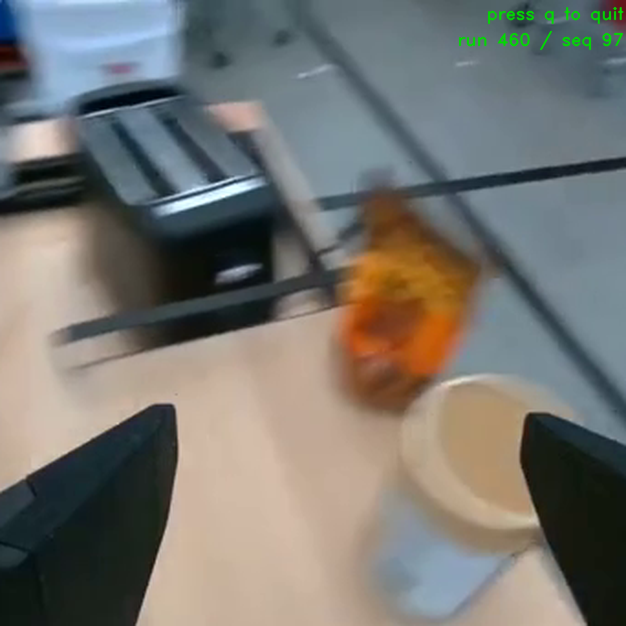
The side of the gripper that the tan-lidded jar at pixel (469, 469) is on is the right.
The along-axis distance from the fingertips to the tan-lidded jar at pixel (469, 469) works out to 73 mm.
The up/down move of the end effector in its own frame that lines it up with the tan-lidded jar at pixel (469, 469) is 55 mm down.
